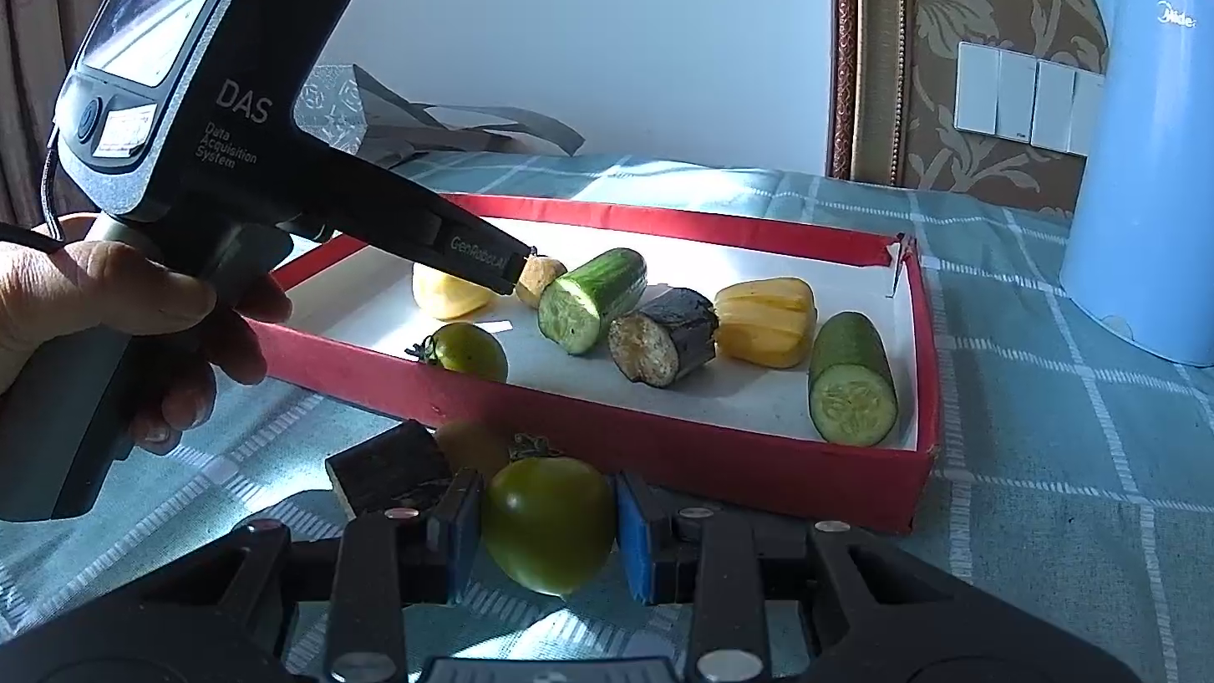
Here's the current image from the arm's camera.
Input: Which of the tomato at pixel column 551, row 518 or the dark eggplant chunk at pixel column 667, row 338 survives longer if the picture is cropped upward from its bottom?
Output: the dark eggplant chunk
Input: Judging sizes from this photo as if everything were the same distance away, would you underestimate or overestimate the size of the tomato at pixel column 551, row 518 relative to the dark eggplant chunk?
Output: overestimate
